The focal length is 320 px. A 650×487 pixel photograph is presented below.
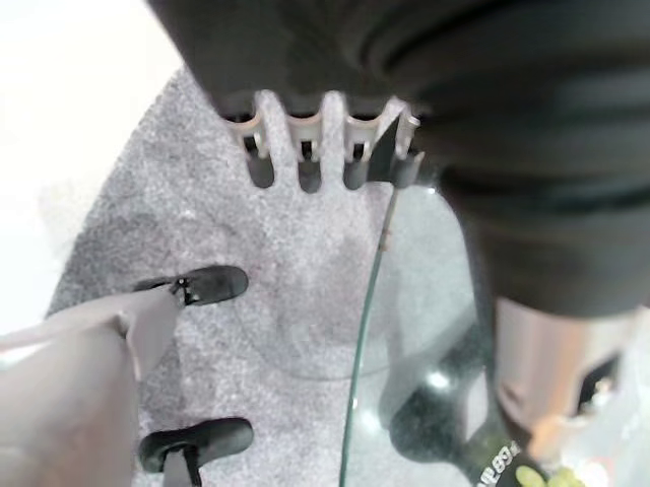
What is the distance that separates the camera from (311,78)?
7.4 centimetres

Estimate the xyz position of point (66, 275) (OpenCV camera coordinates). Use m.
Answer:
(-0.453, 0.024, 0.533)

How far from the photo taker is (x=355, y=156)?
0.510ft

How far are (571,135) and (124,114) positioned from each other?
68.9 centimetres

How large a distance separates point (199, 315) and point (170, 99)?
401 millimetres

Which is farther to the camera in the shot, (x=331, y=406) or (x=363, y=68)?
(x=331, y=406)

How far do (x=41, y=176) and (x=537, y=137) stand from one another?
0.706m

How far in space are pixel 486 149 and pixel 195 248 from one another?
2.016 ft

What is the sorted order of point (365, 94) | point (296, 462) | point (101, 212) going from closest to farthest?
point (365, 94), point (101, 212), point (296, 462)

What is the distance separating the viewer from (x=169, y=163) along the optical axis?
1.889ft

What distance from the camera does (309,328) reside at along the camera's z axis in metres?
0.680

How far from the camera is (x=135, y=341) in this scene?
0.269 meters

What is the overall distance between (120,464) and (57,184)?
535 millimetres

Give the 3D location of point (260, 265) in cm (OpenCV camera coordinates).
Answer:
(-14.7, 0.8, 63.8)

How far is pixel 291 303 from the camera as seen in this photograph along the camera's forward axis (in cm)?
66.4

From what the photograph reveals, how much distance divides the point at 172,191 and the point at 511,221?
62.4 cm

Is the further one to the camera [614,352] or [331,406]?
[331,406]

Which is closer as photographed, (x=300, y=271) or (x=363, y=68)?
(x=363, y=68)

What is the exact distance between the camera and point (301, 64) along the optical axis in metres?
0.068

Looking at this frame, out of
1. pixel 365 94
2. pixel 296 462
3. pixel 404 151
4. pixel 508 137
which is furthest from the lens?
pixel 296 462

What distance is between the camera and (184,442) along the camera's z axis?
558 millimetres

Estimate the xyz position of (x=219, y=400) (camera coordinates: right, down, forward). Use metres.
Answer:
(-0.224, 0.276, 0.623)

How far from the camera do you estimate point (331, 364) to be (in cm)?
70.2
